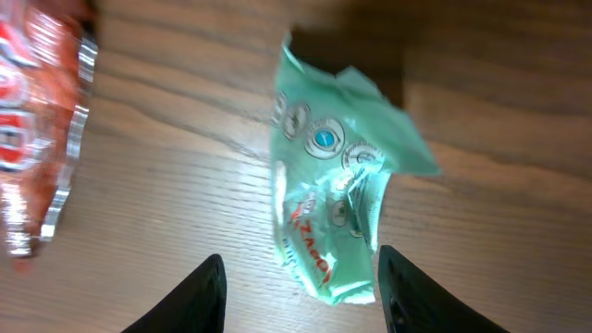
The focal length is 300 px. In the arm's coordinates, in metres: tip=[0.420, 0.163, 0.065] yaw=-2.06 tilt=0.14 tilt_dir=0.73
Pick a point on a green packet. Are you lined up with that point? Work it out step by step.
Green packet: pixel (335, 200)
Going straight down, the gripper lands at: (299, 238)
Offset right in the picture ≈ 0.013 m
Offset up in the picture ≈ 0.012 m
Picture right, in the arm's axes = (cos(yaw), sin(yaw)) = (cos(-2.06), sin(-2.06)) = (-0.470, -0.883)
Picture up, in the arm's axes = (-sin(yaw), cos(yaw)) = (0.883, -0.470)
Move = offset right · picture right + offset up · picture up = 0.013 · (-0.470, -0.883) + 0.012 · (0.883, -0.470) = (0.004, -0.017) m
Goal = tip + move = (0.420, 0.163) + (0.004, -0.017) = (0.424, 0.146) m
Length of the move = √(0.004² + (-0.017)²) = 0.017 m
Lined up (within 0.02 m)? 0.017 < 0.02, so yes
